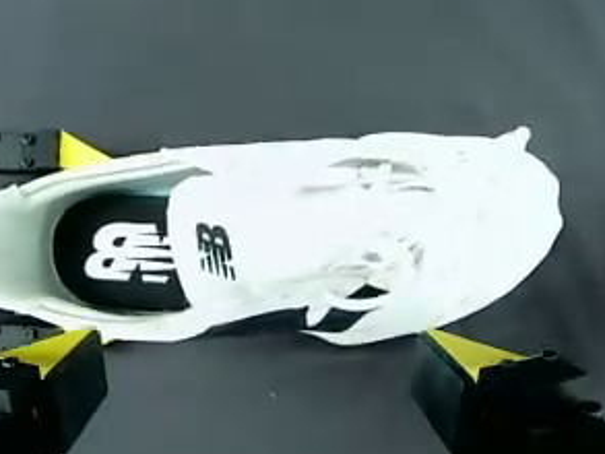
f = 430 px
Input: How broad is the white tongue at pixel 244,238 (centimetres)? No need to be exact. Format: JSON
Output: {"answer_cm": 4}
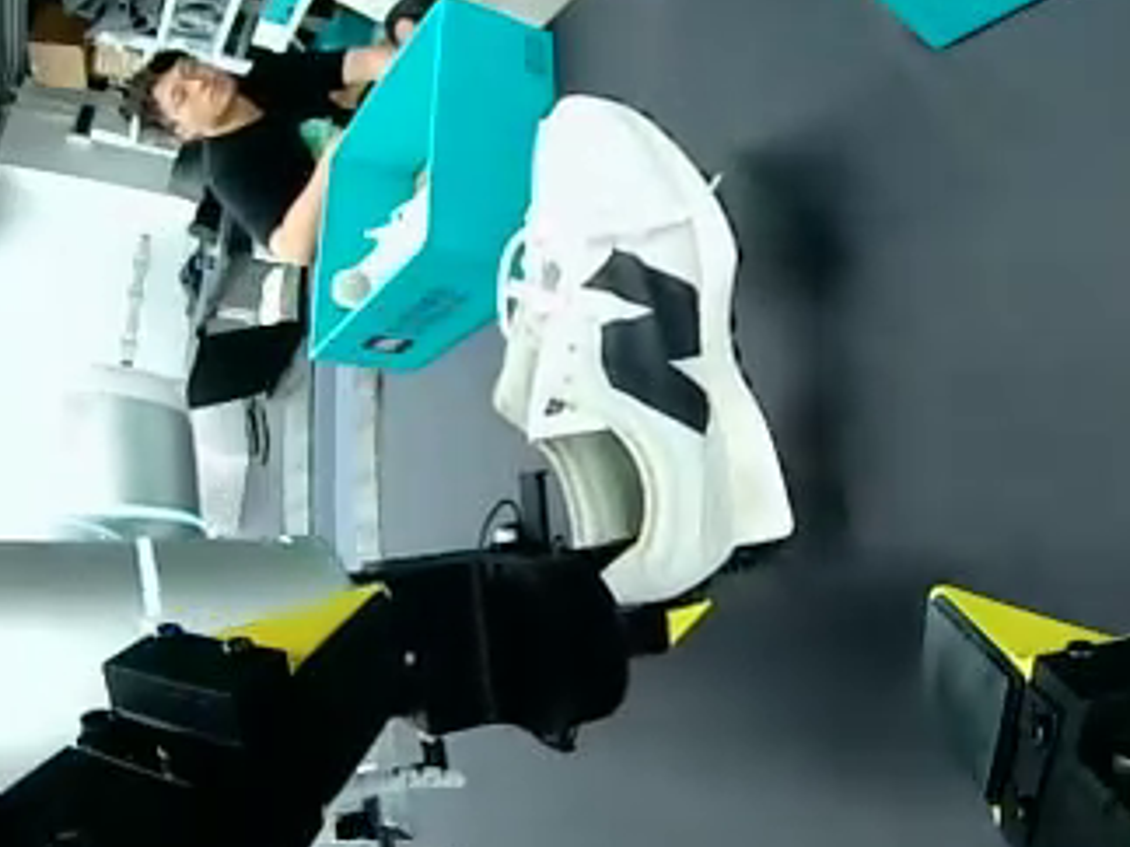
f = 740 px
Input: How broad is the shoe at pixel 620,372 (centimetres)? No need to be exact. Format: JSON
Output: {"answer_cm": 12}
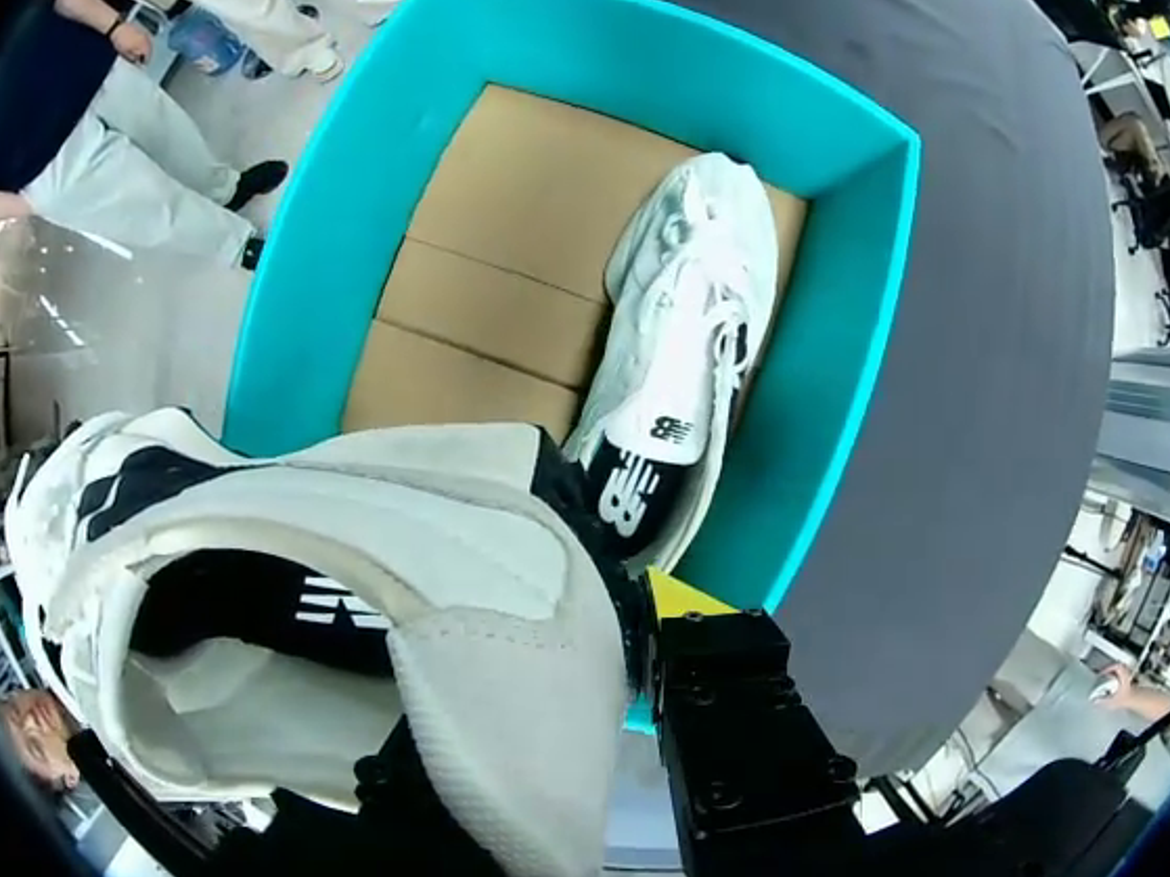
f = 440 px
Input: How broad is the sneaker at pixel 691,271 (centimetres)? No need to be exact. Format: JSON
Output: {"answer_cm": 7}
